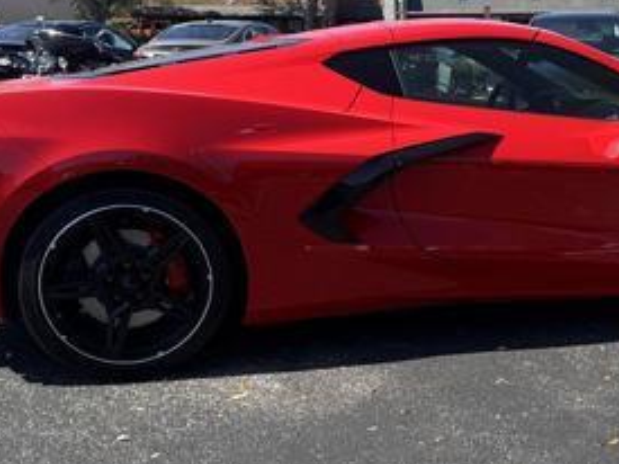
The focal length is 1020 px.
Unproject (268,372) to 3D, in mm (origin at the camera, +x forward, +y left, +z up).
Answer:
(4161, 156, -566)

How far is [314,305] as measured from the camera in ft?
13.8

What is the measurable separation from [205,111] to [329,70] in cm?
55

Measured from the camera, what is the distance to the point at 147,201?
13.3 feet

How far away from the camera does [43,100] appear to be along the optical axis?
4.10m

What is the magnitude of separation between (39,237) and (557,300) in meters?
2.18

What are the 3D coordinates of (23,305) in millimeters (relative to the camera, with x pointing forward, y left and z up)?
(4075, 1071, -280)

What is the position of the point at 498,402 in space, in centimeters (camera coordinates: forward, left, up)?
(372, -70, -63)

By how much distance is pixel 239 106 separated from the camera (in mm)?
4124

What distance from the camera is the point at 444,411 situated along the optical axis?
368 cm

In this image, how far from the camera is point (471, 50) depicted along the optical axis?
14.2 feet

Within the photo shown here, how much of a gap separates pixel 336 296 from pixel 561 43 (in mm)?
1469

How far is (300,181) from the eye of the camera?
4077 mm

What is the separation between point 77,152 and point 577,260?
6.74 ft

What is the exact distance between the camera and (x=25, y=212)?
160 inches

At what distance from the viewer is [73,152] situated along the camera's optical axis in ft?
13.2

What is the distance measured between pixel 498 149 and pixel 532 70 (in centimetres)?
44

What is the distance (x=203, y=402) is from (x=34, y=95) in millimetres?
1353
